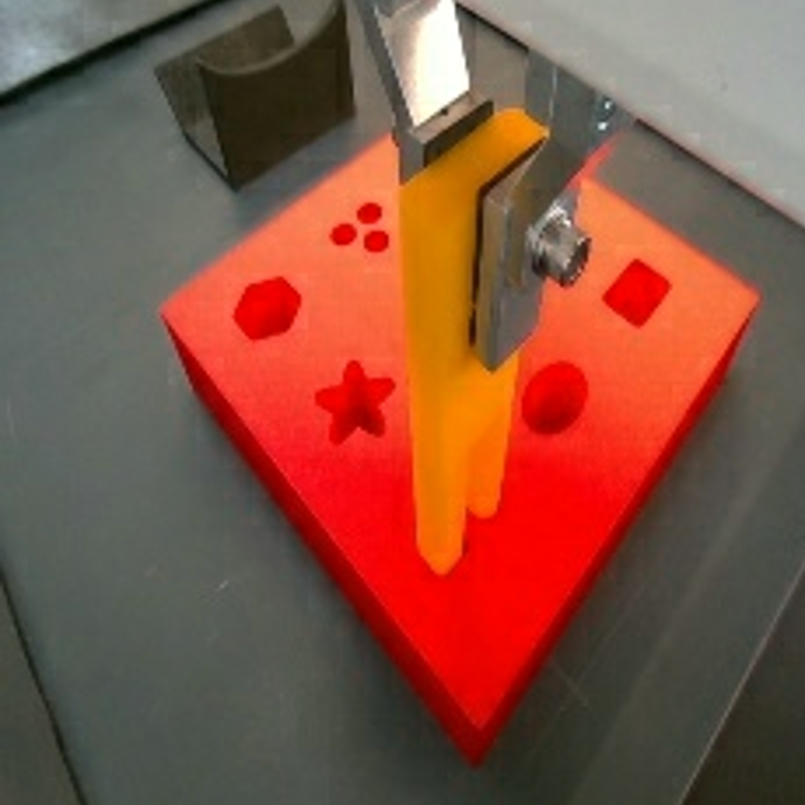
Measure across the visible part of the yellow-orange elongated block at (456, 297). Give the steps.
Actual size: about 12.7 cm
Opposite edges: (427, 560), (475, 136)
Size in pixels = sqrt((475 - 427)^2 + (560 - 136)^2) = 427 px
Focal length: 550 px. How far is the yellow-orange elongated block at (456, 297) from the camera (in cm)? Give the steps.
Distance from the camera = focal length * actual size / size in pixels = 550 * 12.7 / 427 = 16.4 cm
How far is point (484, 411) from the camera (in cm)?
17.2
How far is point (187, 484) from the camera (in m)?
0.299
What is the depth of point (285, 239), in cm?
31.5
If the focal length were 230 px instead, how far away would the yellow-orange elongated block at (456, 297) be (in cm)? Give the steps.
Distance from the camera = focal length * actual size / size in pixels = 230 * 12.7 / 427 = 6.8 cm
